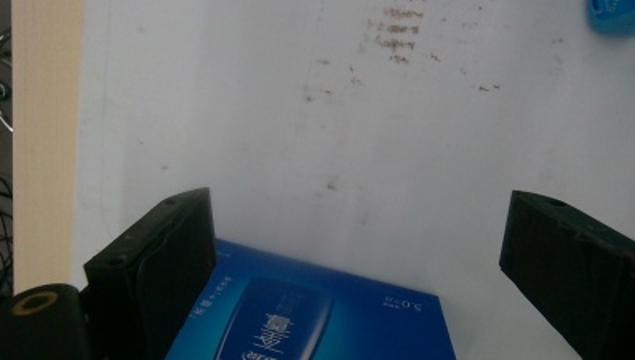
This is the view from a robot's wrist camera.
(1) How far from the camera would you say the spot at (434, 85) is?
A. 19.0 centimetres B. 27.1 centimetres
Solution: B.
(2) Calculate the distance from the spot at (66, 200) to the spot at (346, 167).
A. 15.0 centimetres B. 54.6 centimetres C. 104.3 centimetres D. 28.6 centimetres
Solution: D.
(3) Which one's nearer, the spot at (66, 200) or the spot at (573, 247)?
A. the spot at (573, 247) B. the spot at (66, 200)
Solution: A.
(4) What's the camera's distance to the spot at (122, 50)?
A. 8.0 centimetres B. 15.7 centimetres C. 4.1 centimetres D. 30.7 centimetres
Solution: D.
